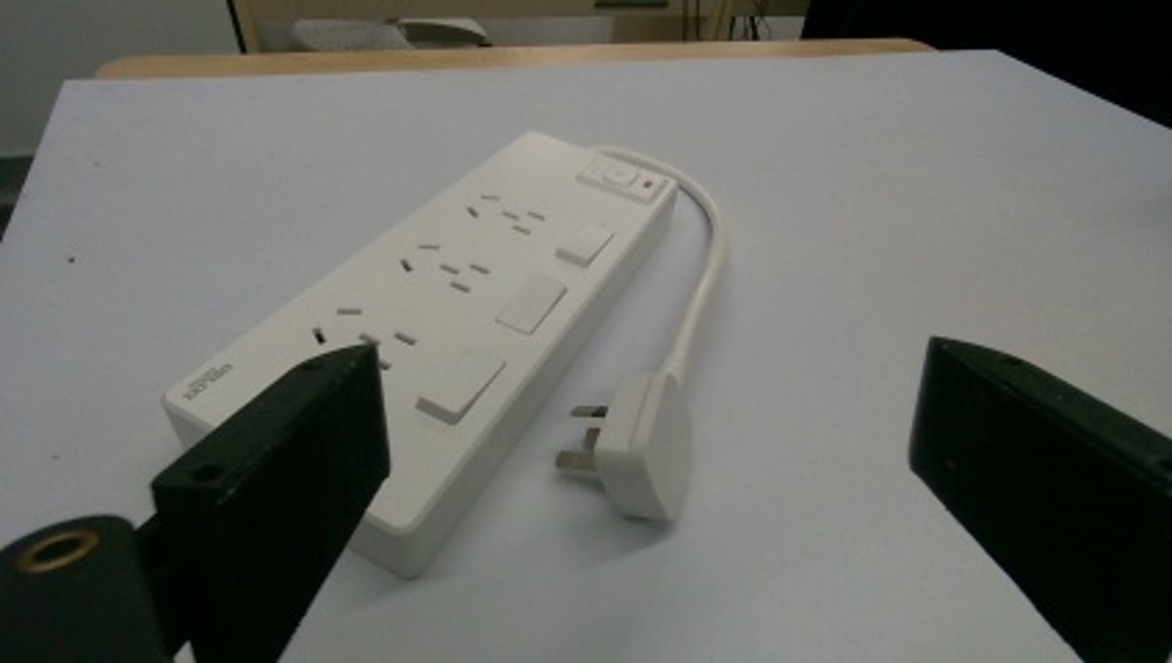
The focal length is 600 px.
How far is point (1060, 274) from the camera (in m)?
0.317
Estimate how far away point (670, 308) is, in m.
0.258
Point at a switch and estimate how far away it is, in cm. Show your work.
Pixel: (462, 379)
Endpoints: (442, 368), (478, 399)
Size in the image = sqrt((478 - 442)**2 + (399 - 368)**2) = 48 px
True size ~ 1.5 cm
Depth = focal length * true size / size in the image = 600 * 1.5 / 48 = 18.8 cm
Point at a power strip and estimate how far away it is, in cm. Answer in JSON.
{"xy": [476, 294], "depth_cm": 21.5}
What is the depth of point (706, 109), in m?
0.425
